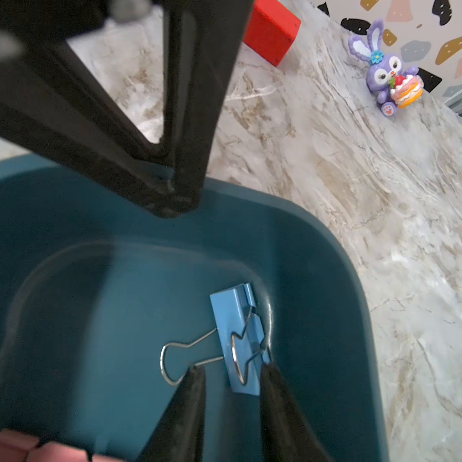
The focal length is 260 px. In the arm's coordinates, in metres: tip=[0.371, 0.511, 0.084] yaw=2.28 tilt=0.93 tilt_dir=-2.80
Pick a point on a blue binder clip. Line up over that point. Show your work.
Blue binder clip: pixel (240, 331)
Where the gripper would land: (192, 365)
Offset right in the image ≈ 0.021 m
Offset up in the image ≈ 0.016 m
Image right, in the arm's axes = (cos(yaw), sin(yaw)) = (cos(2.28), sin(2.28)) = (-0.651, 0.759)
Image up, in the arm's axes = (-sin(yaw), cos(yaw)) = (-0.759, -0.651)
Move = offset right · image right + offset up · image up = 0.021 · (-0.651, 0.759) + 0.016 · (-0.759, -0.651) = (-0.026, 0.006) m
Goal = tip + move = (0.371, 0.511) + (-0.026, 0.006) = (0.345, 0.517) m
Distance to move = √((-0.026)² + 0.006²) = 0.027 m
Already lined up (within 0.02 m)? 0.027 ≥ 0.02, so no
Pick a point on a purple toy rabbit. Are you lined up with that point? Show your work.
Purple toy rabbit: pixel (386, 64)
Where the gripper would land: (192, 365)
Offset right in the image ≈ 0.188 m
Offset up in the image ≈ 0.274 m
Image right, in the arm's axes = (cos(yaw), sin(yaw)) = (cos(2.28), sin(2.28)) = (-0.651, 0.759)
Image up, in the arm's axes = (-sin(yaw), cos(yaw)) = (-0.759, -0.651)
Move = offset right · image right + offset up · image up = 0.188 · (-0.651, 0.759) + 0.274 · (-0.759, -0.651) = (-0.330, -0.036) m
Goal = tip + move = (0.371, 0.511) + (-0.330, -0.036) = (0.041, 0.475) m
Distance to move = √((-0.330)² + (-0.036)²) = 0.332 m
Lined up (within 0.02 m)? 0.332 ≥ 0.02, so no
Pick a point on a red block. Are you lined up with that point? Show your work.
Red block: pixel (273, 26)
Where the gripper would land: (192, 365)
Offset right in the image ≈ 0.043 m
Offset up in the image ≈ 0.240 m
Image right, in the arm's axes = (cos(yaw), sin(yaw)) = (cos(2.28), sin(2.28)) = (-0.651, 0.759)
Image up, in the arm's axes = (-sin(yaw), cos(yaw)) = (-0.759, -0.651)
Move = offset right · image right + offset up · image up = 0.043 · (-0.651, 0.759) + 0.240 · (-0.759, -0.651) = (-0.210, -0.124) m
Goal = tip + move = (0.371, 0.511) + (-0.210, -0.124) = (0.161, 0.387) m
Distance to move = √((-0.210)² + (-0.124)²) = 0.244 m
Lined up (within 0.02 m)? 0.244 ≥ 0.02, so no
